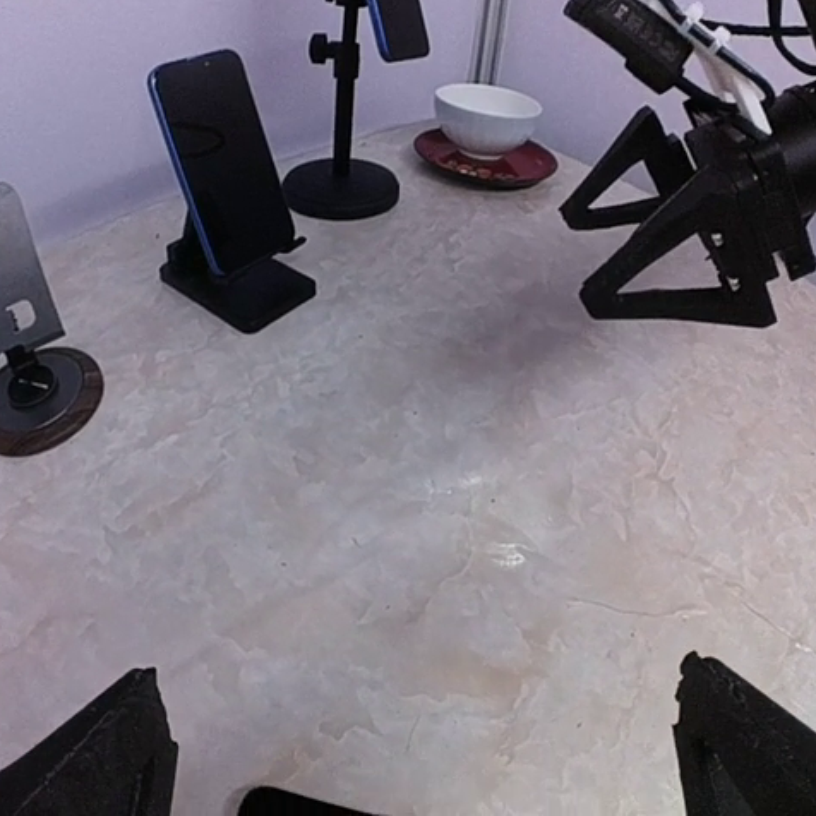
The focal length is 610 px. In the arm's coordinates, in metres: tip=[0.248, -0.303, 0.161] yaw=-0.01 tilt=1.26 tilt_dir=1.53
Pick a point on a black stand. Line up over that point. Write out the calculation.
Black stand: pixel (259, 294)
Spot straight below the gripper: (381, 814)
Offset right in the picture ≈ -0.095 m
Offset up in the picture ≈ 0.322 m
Picture right, in the arm's axes = (cos(yaw), sin(yaw)) = (cos(-0.01), sin(-0.01)) = (1.000, -0.010)
Picture up, in the arm's axes = (-sin(yaw), cos(yaw)) = (0.010, 1.000)
Move = offset right * picture right + offset up * picture up = -0.095 * (1.000, -0.010) + 0.322 * (0.010, 1.000) = (-0.092, 0.323) m
New position = tip + move = (0.248, -0.303) + (-0.092, 0.323) = (0.156, 0.020) m
Length of the move = sqrt((-0.092)^2 + 0.323^2) = 0.336 m
Lined up before the move (within 0.02 m)? 0.336 >= 0.02, so no
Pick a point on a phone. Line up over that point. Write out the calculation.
Phone: pixel (201, 95)
Spot straight below the gripper: (381, 814)
Offset right in the picture ≈ -0.133 m
Offset up in the picture ≈ 0.344 m
Picture right, in the arm's axes = (cos(yaw), sin(yaw)) = (cos(-0.01), sin(-0.01)) = (1.000, -0.010)
Picture up, in the arm's axes = (-sin(yaw), cos(yaw)) = (0.010, 1.000)
Move = offset right * picture right + offset up * picture up = -0.133 * (1.000, -0.010) + 0.344 * (0.010, 1.000) = (-0.130, 0.345) m
New position = tip + move = (0.248, -0.303) + (-0.130, 0.345) = (0.118, 0.042) m
Length of the move = sqrt((-0.130)^2 + 0.345^2) = 0.369 m
Lined up before the move (within 0.02 m)? 0.369 >= 0.02, so no
